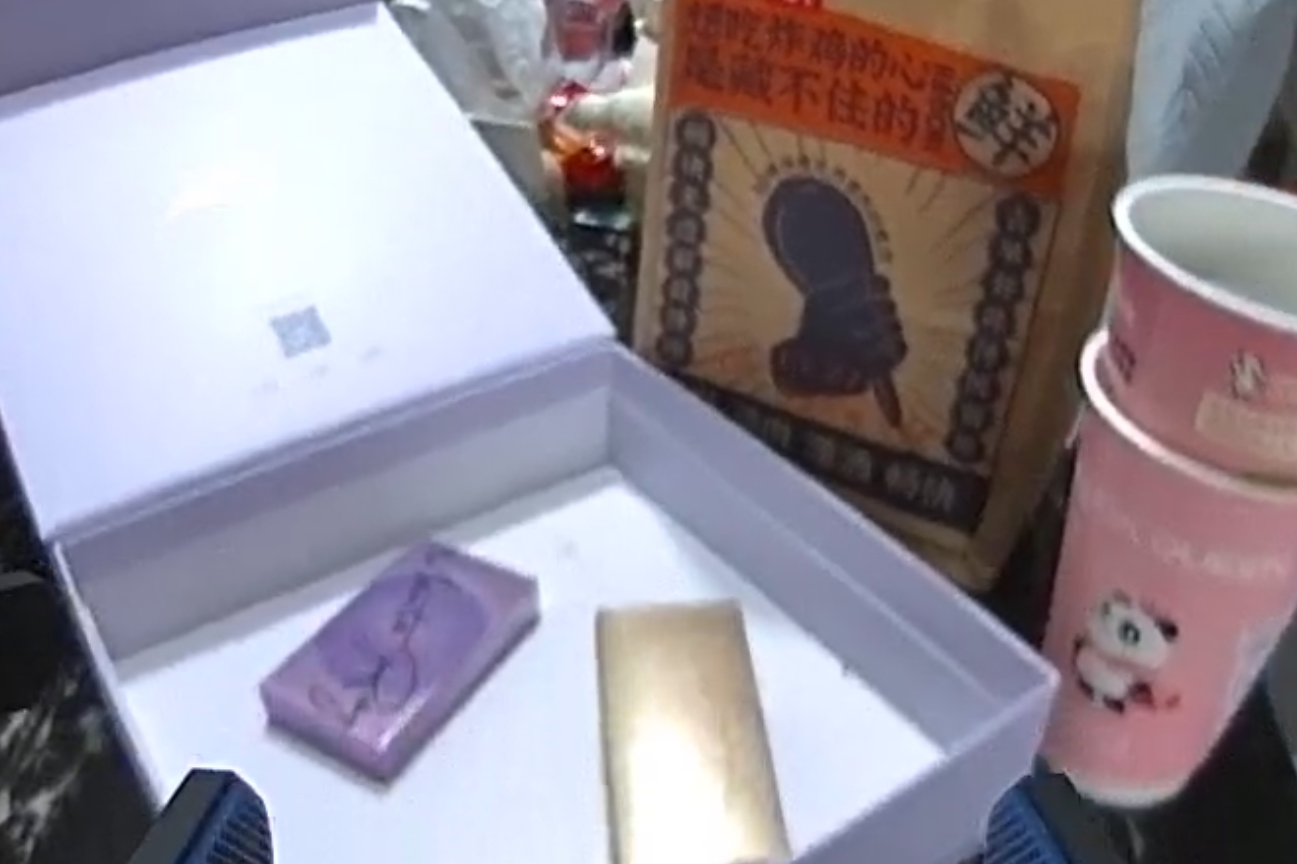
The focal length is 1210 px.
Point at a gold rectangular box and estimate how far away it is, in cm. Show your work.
Pixel: (689, 772)
Opposite edges: (602, 779), (771, 766)
Apparent size = √((771 − 602)² + (779 − 766)²) = 169 px
True size ≈ 4.4 cm
Distance = focal length × true size ÷ apparent size = 1210 × 4.4 ÷ 169 = 31.5 cm
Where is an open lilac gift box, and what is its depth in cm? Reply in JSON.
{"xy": [971, 654], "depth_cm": 33.7}
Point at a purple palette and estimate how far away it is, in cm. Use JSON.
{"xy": [404, 658], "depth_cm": 36.8}
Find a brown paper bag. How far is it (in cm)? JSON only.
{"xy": [872, 182], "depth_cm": 37.1}
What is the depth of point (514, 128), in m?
0.504
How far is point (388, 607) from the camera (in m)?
0.388
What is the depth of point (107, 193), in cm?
42.9
